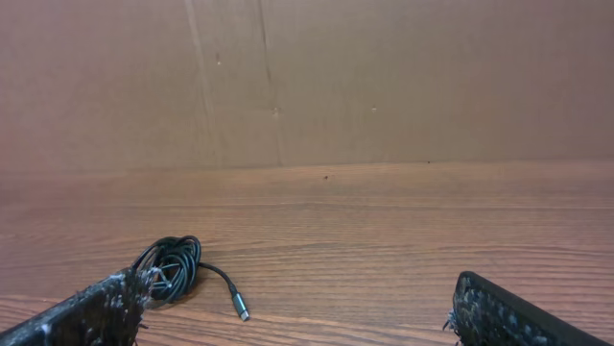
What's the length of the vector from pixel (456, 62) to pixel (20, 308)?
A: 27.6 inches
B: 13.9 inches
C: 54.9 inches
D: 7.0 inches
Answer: A
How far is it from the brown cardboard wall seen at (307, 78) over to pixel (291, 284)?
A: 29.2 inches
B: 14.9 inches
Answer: B
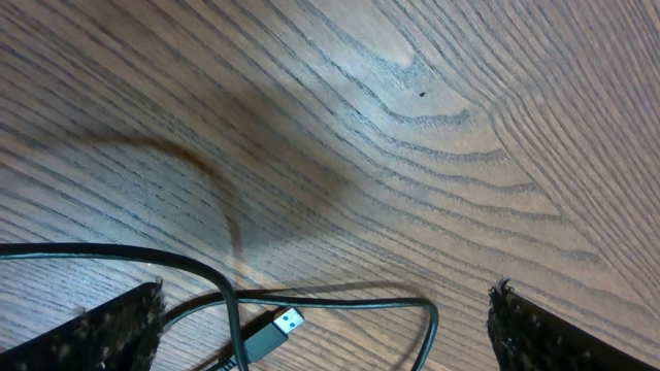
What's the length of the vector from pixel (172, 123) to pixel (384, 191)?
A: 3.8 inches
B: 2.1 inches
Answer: A
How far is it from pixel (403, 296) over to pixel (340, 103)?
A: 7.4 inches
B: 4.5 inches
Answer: B
